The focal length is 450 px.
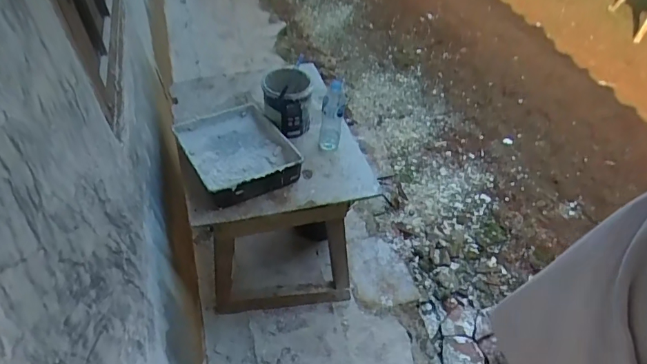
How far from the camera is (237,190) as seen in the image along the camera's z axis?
3.965 feet

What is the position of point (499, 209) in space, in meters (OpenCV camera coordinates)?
(0.829, 0.129, 2.114)

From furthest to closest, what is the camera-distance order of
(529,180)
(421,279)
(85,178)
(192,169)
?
(529,180)
(421,279)
(192,169)
(85,178)

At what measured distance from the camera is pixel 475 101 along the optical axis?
2732 mm

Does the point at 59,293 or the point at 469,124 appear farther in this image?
the point at 469,124

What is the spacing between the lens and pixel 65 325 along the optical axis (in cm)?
54.4

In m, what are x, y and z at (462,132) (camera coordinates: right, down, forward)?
(0.781, -0.277, 2.516)

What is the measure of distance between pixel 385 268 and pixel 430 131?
1.074 m

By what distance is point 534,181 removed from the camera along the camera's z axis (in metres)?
2.245

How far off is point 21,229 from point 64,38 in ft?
1.556

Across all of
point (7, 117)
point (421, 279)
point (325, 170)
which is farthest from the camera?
point (421, 279)

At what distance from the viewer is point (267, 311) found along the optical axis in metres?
1.563

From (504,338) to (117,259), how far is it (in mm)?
701

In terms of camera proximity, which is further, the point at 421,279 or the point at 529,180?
the point at 529,180

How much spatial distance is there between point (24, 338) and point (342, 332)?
3.914 ft

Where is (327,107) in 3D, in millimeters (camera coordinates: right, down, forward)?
(11, -219, 1323)

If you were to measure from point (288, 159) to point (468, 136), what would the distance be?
1.493m

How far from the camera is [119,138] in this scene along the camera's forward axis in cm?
105.6

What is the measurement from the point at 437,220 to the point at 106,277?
158.9 cm

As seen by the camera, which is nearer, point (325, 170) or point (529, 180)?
point (325, 170)

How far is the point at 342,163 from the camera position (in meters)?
1.393

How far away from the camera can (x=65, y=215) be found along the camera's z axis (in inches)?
24.66

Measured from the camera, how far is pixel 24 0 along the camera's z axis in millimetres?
659
